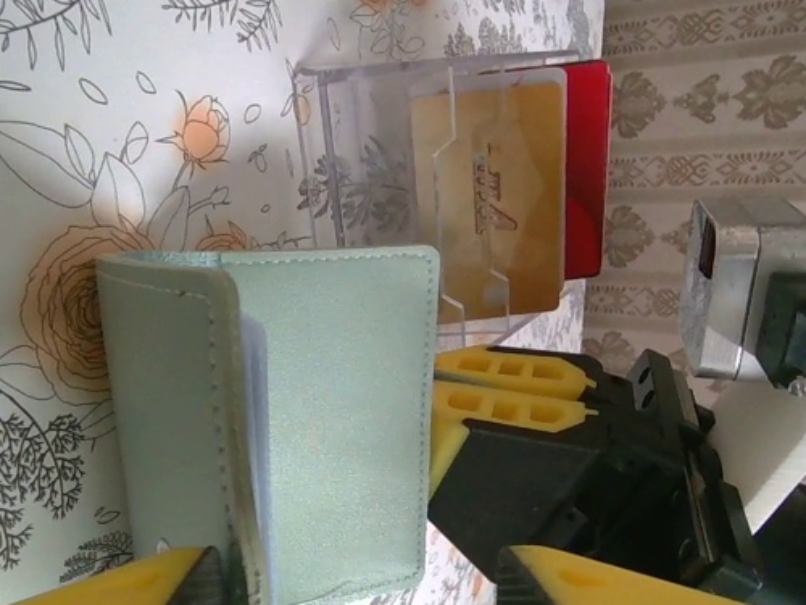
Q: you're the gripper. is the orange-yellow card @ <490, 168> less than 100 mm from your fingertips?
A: no
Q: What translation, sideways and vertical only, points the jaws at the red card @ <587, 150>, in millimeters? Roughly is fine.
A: 92 right, 33 up
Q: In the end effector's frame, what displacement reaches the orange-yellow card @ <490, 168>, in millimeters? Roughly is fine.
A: 49 right, 29 up, 166 forward
